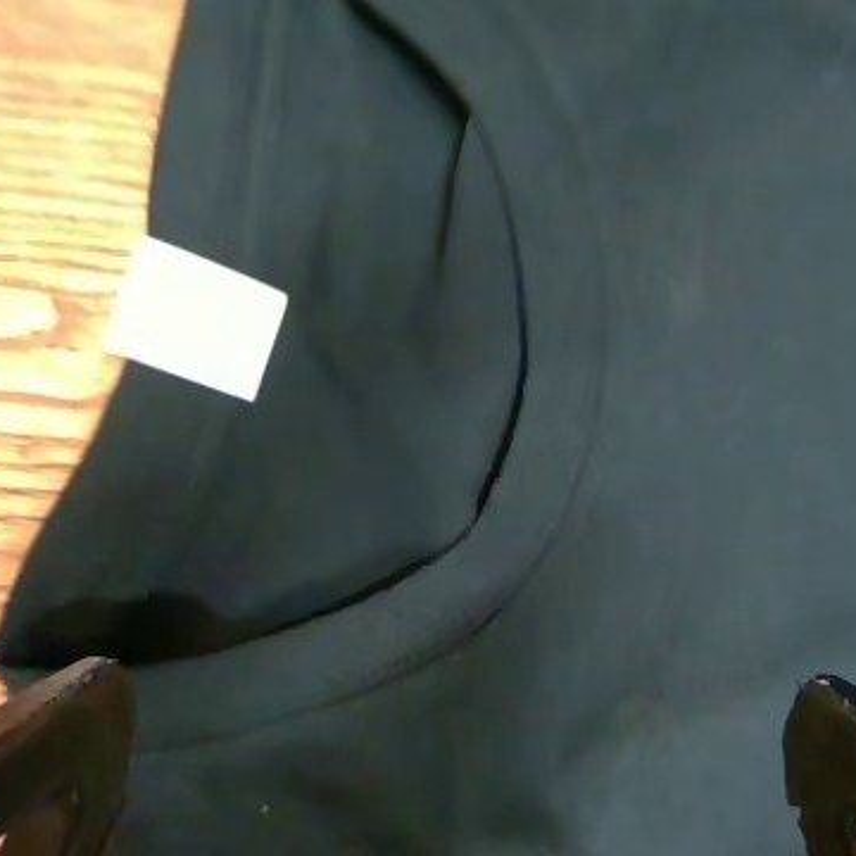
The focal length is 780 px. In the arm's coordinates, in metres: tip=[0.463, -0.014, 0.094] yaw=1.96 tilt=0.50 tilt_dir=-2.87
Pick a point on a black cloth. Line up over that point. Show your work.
Black cloth: at (735, 414)
Spot straight below the gripper: (439, 582)
Offset right in the picture ≈ 0.075 m
Offset up in the picture ≈ 0.041 m
Picture right, in the arm's axes = (cos(yaw), sin(yaw)) = (cos(1.96), sin(1.96)) = (-0.379, 0.925)
Picture up, in the arm's axes = (-sin(yaw), cos(yaw)) = (-0.925, -0.379)
Move = offset right × picture right + offset up × picture up = 0.075 × (-0.379, 0.925) + 0.041 × (-0.925, -0.379) = (-0.066, 0.054) m
Target = tip + move = (0.463, -0.014) + (-0.066, 0.054) = (0.397, 0.040) m
Length of the move = √((-0.066)² + 0.054²) = 0.085 m
Lined up already (within 0.02 m)? 0.085 ≥ 0.02, so no
